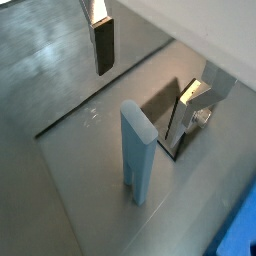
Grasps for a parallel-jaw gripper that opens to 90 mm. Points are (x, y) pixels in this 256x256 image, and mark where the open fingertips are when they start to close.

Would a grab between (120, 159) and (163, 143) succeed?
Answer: Yes

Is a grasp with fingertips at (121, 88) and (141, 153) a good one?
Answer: No

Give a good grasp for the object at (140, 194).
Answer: [[118, 110], [158, 176]]

